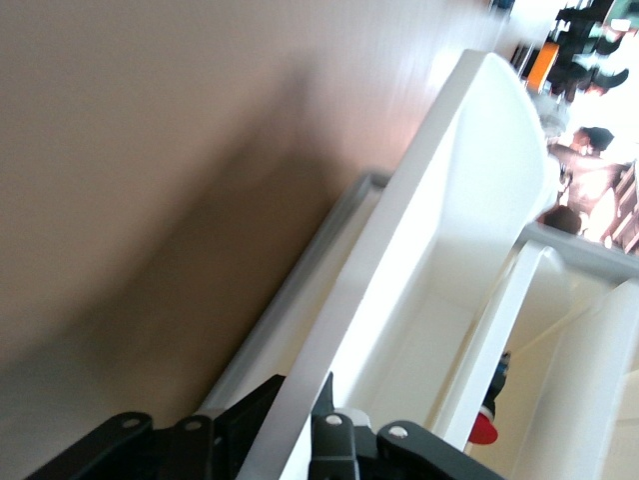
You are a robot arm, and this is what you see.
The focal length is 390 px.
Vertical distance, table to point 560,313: 198 millimetres
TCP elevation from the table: 80 millimetres
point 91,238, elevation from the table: 0 millimetres
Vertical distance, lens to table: 121 millimetres
